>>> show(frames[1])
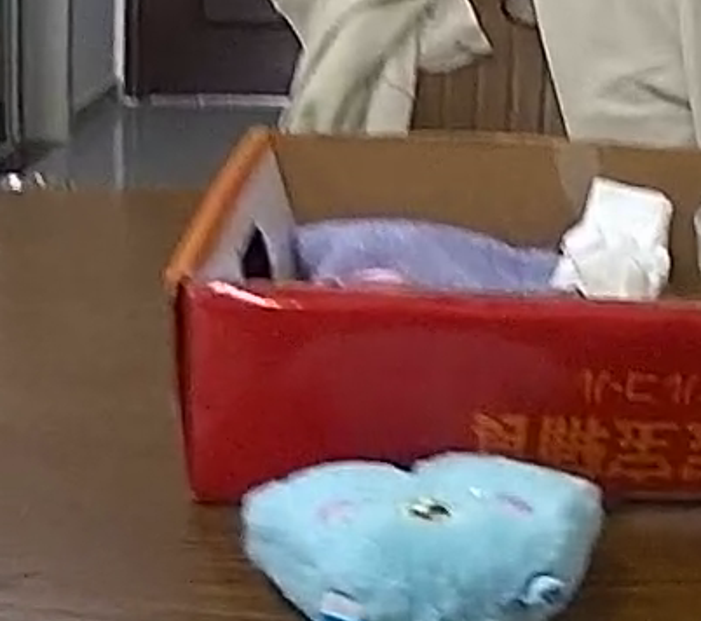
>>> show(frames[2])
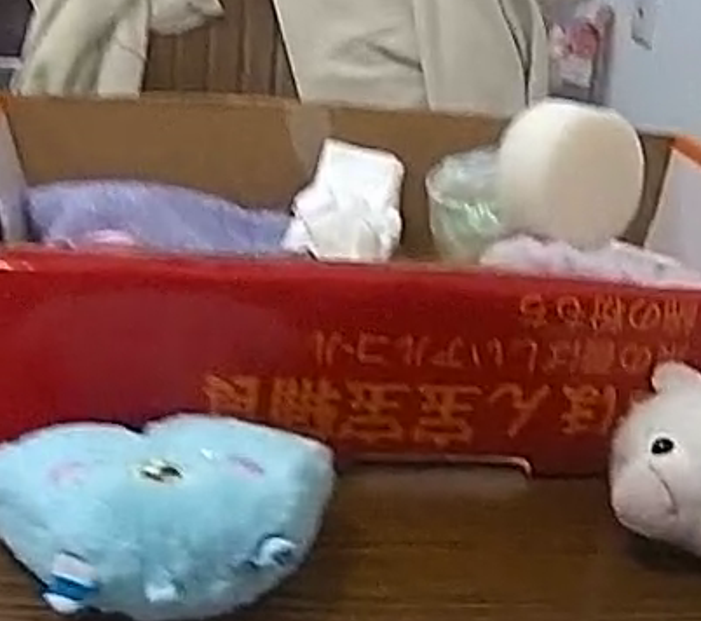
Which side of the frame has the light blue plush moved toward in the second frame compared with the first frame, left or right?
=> left
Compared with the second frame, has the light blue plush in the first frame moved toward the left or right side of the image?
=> right
